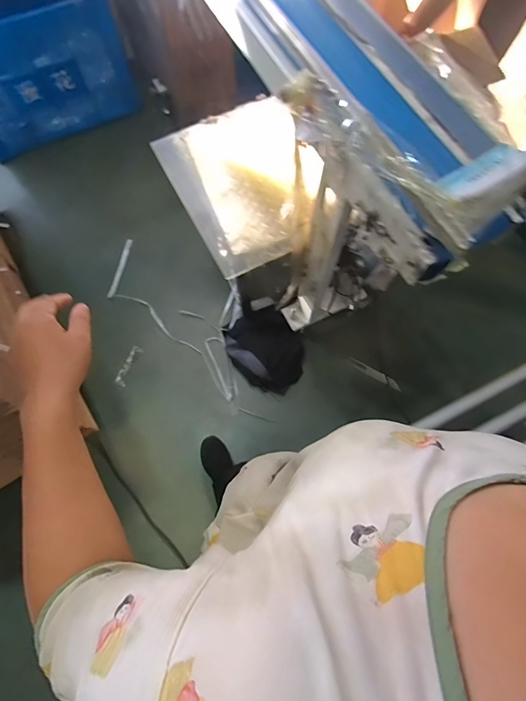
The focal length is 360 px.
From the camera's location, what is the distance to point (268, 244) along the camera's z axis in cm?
106.3

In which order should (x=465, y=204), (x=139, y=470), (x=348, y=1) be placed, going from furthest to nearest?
(x=139, y=470), (x=348, y=1), (x=465, y=204)

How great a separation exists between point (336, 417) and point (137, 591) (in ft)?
3.910

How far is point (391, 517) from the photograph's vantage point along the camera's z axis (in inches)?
7.05

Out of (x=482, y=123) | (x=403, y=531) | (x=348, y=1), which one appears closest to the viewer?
(x=403, y=531)

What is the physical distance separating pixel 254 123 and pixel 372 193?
81.6 cm

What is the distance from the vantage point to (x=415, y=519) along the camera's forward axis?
0.174 metres

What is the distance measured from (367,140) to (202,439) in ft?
3.437

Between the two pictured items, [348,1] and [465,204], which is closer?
[465,204]

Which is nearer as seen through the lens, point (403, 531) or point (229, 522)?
point (403, 531)

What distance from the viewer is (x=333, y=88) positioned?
64.2 cm

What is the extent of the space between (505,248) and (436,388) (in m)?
0.714

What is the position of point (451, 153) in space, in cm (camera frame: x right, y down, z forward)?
(35.0, -36.7, 67.4)

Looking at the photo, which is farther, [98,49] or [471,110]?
[98,49]

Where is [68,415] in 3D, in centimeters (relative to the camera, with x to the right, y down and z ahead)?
(-17.6, 5.9, 32.8)

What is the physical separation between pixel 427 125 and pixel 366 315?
0.770m

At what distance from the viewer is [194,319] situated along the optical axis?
4.886 feet

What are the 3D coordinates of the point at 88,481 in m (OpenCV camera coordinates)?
(-0.155, 0.117, 0.323)

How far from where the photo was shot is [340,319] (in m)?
1.411

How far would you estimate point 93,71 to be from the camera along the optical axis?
1.743 meters

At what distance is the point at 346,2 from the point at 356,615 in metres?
1.007

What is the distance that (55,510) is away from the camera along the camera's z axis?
288 millimetres

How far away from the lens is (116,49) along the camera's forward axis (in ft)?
5.394
